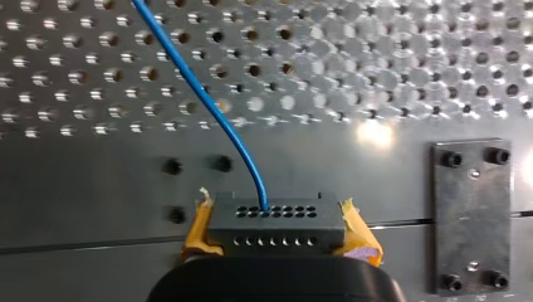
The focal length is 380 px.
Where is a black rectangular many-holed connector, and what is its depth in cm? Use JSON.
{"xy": [298, 229], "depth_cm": 11.2}
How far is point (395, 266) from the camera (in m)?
0.245
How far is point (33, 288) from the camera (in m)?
0.231
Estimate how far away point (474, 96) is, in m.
0.234
